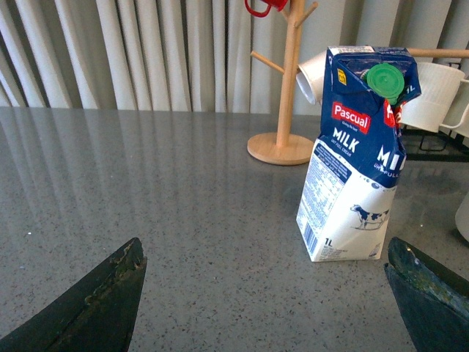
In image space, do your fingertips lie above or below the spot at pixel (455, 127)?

below

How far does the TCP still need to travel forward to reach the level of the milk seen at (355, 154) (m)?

0.154m

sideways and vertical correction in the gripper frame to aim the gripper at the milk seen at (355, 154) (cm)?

right 9.7cm; down 3.8cm

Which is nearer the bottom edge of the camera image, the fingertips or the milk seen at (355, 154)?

the fingertips

